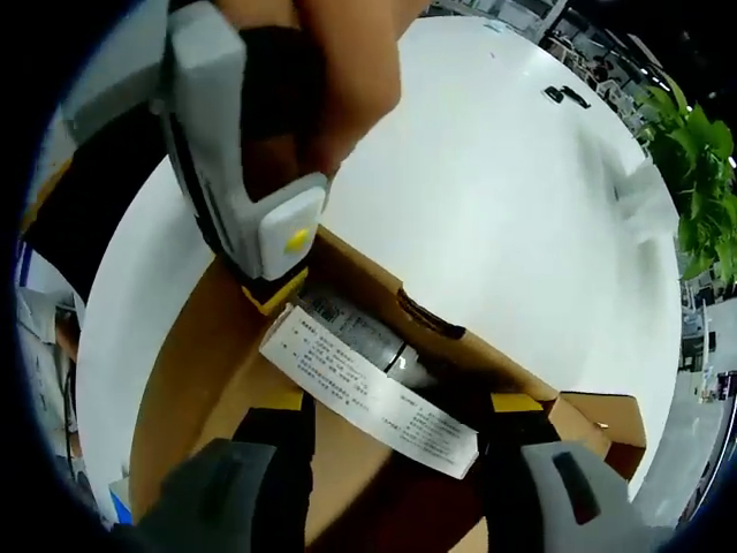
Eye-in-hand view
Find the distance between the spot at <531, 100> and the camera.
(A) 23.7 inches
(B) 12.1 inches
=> (B) 12.1 inches
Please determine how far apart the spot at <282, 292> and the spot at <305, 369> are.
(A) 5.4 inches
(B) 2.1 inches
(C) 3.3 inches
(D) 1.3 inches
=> (D) 1.3 inches
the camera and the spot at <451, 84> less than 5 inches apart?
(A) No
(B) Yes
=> (A) No
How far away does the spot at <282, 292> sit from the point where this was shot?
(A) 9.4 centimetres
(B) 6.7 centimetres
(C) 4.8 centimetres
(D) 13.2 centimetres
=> (A) 9.4 centimetres
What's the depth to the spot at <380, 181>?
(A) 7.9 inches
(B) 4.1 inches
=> (A) 7.9 inches
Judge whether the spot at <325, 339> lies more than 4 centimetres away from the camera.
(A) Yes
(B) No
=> (A) Yes
